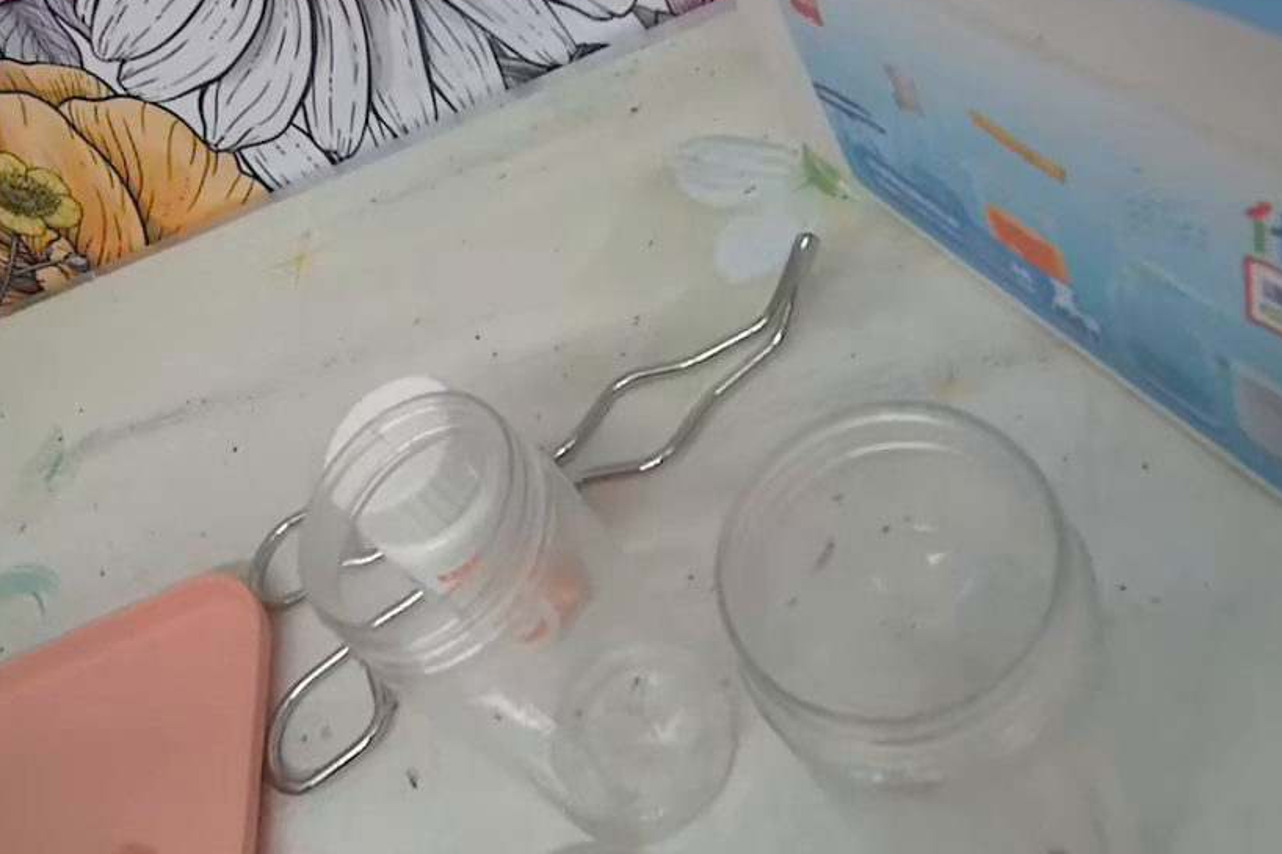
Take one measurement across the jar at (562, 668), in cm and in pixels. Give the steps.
Actual span ≈ 13.0 cm
Edge pixels: (335, 441), (702, 808)
Span in the image = √((702 − 335)² + (808 − 441)²) = 519 px
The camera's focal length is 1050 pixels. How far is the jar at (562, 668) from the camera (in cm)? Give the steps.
Depth = focal length × actual span ÷ span in the image = 1050 × 13.0 ÷ 519 = 26.3 cm
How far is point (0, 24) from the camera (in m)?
0.55
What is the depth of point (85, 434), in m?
0.51
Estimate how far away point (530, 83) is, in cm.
51.3
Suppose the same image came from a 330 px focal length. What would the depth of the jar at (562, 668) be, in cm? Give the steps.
Depth = focal length × actual span ÷ span in the image = 330 × 13.0 ÷ 519 = 8.3 cm
